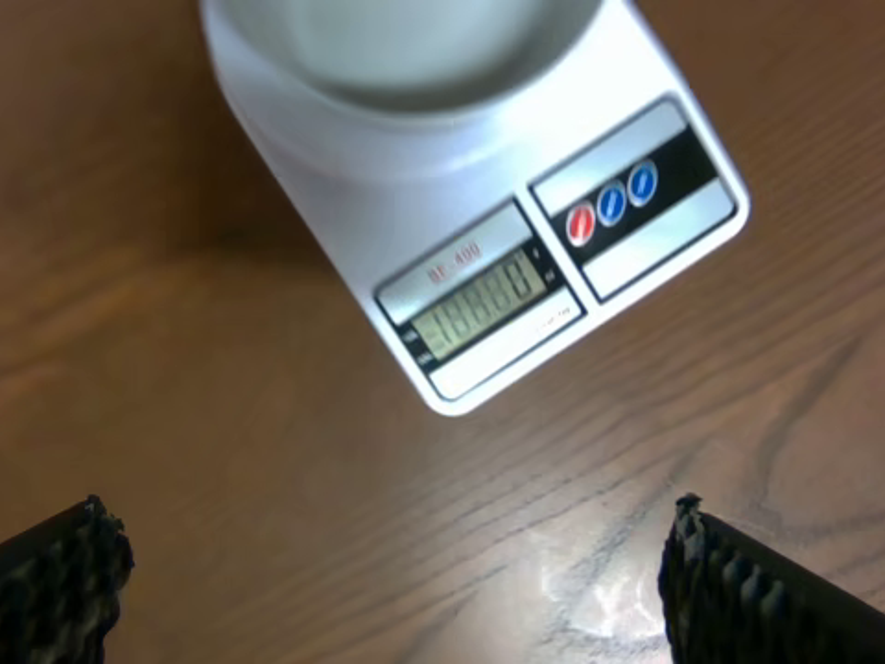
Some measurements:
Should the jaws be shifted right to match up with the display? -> Yes.
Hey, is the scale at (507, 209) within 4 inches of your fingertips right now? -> No.
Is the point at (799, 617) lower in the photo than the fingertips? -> Yes.
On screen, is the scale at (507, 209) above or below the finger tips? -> Above.
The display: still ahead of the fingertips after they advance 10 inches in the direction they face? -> No.
